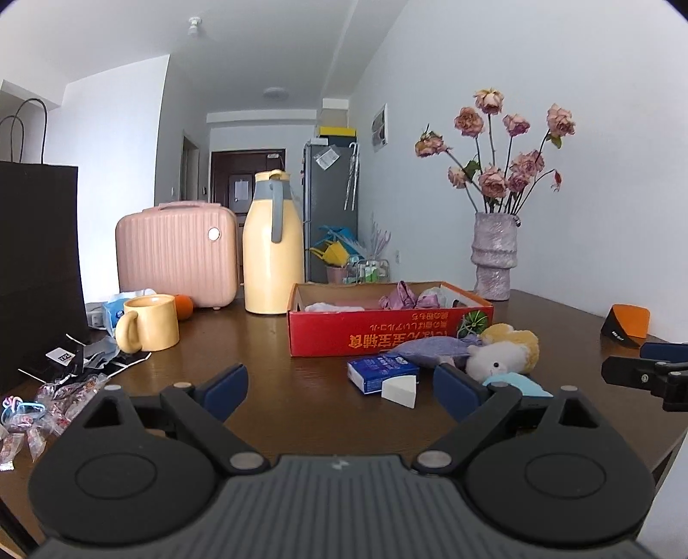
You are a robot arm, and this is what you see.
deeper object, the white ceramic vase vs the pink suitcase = white ceramic vase
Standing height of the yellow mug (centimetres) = 7.4
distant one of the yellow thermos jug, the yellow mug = yellow thermos jug
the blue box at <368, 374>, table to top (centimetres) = 2.7
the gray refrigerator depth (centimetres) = 327.4
